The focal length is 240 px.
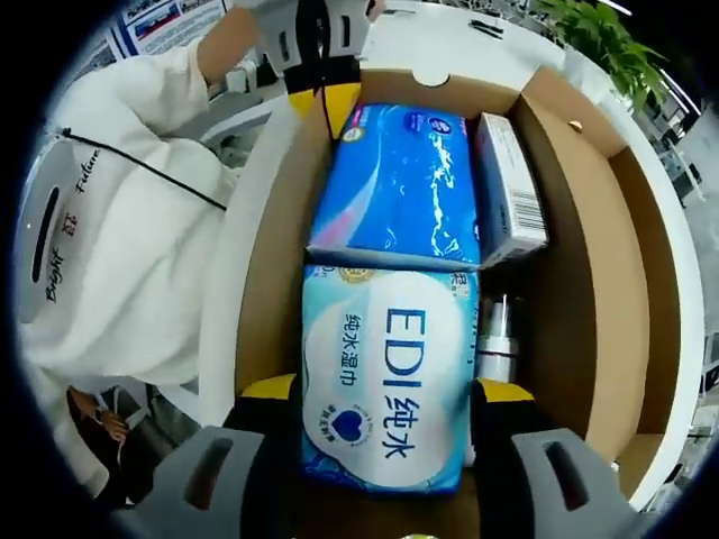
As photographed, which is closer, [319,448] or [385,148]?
[319,448]

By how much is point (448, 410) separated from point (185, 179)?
1.089 ft

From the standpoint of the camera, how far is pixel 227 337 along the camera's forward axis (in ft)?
0.537

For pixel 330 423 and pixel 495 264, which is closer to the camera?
pixel 330 423

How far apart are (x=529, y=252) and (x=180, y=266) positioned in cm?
30.1

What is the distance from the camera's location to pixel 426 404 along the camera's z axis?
93 millimetres

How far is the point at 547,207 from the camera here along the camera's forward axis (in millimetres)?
116

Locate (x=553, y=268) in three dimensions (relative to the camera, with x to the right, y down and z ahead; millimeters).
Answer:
(101, -3, 111)

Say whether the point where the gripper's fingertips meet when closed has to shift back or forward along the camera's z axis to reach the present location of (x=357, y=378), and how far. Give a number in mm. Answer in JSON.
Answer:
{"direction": "back", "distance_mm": 30}

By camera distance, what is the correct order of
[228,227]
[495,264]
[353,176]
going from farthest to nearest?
[228,227], [495,264], [353,176]

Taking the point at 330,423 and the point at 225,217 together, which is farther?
the point at 225,217

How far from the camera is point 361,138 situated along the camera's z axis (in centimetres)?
14.2

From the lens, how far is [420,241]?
121mm

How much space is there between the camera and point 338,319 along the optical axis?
0.346ft

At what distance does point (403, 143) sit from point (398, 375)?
0.139m

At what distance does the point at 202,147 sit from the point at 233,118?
191mm

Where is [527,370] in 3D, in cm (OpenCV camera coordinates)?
(9.6, 6.3, 12.2)

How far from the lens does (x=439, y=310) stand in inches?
4.17

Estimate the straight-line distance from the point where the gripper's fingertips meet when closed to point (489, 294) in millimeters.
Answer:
85

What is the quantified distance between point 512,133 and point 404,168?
98 mm

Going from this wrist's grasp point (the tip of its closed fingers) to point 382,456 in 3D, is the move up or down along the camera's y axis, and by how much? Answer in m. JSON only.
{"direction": "down", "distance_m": 0.030}

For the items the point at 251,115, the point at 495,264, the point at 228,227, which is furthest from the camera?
the point at 251,115

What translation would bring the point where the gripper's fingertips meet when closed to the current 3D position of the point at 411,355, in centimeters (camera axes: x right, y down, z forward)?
(0.3, -1.9, -2.8)

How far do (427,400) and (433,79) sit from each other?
0.690 feet

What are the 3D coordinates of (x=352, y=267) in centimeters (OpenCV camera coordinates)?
(-1.5, -0.3, 13.2)

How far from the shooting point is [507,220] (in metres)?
0.120

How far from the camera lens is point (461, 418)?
0.096 metres
